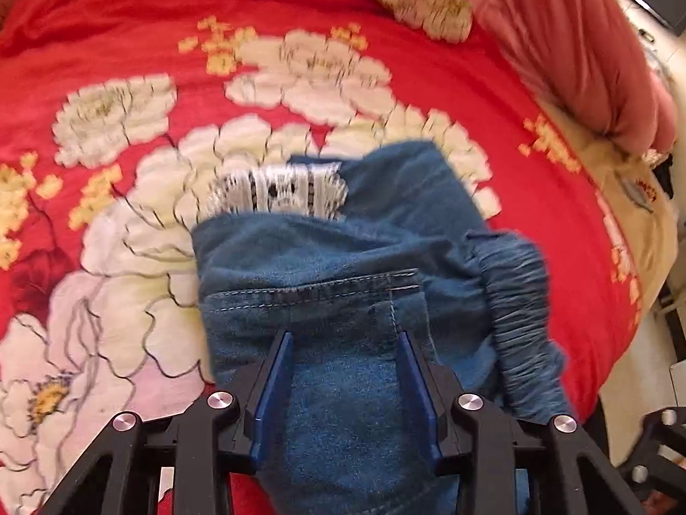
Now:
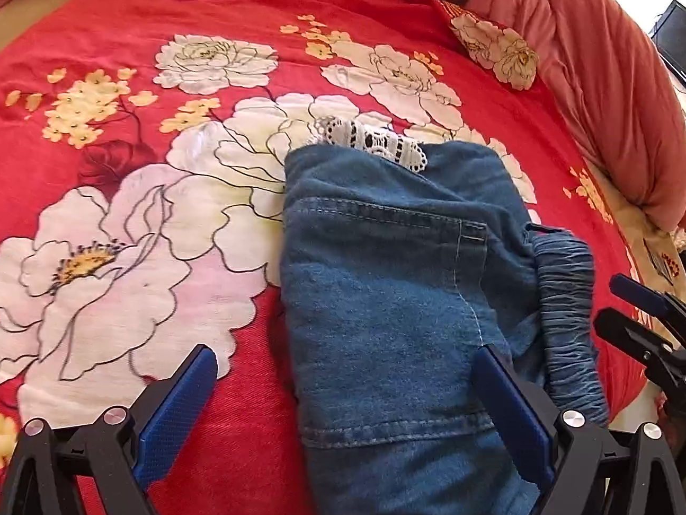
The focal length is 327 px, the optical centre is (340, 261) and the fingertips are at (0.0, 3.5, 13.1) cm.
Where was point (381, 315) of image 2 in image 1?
[319, 412]
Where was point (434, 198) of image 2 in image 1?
[356, 249]
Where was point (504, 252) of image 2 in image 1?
[445, 285]
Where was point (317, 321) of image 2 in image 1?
[257, 432]
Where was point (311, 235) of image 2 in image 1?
[229, 337]
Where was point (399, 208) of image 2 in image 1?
[315, 283]
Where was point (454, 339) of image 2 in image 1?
[398, 422]
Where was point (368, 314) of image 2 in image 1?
[307, 414]
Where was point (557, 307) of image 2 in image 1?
[511, 326]
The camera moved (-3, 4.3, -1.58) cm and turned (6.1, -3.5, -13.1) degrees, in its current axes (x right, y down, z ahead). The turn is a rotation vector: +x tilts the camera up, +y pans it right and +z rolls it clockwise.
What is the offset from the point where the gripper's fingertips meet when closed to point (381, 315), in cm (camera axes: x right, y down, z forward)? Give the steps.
In image 1: (319, 412)
Lens distortion: too large to triangulate
Depth by eye ≈ 11.8 cm
Right of the camera = (x − centre x) × depth ÷ focal length = (381 − 340) × 11.8 ÷ 327 = 1.5 cm
Down from the camera = (y − centre y) × depth ÷ focal length = (315 − 261) × 11.8 ÷ 327 = 1.9 cm
Offset = (right, down, depth) − fingertips = (1.5, 1.9, 11.8) − (0.0, 3.5, 13.1) = (1.5, -1.6, -1.3) cm
If I closed now, would that point be between the fingertips? no
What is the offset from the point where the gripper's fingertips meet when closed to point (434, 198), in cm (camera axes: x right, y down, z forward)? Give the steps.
In image 1: (356, 249)
Lens distortion: small
Without the rotation = (356, 249) rotated by (-6.1, 3.5, 13.1) degrees = (374, 290)
Shift in y = 290 − 198 = 92 px
Pixels from centre = 290 − 261 = 29 px
Depth = (focal length × move down − pixels from centre × move ahead) ÷ shift = (327 × 4.3 − 29 × (-1.58)) ÷ 92 = (1406.1 − (-45.82)) ÷ 92 = 1451.92 ÷ 92 = 15.8 cm
Right of the camera ≈ 4.8 cm
Down from the camera ≈ -3.2 cm
Offset = (right, down, depth) − fingertips = (4.8, -3.2, 15.8) − (0.0, 3.5, 13.1) = (4.8, -6.7, 2.7) cm
If I closed now, would that point be between the fingertips? no
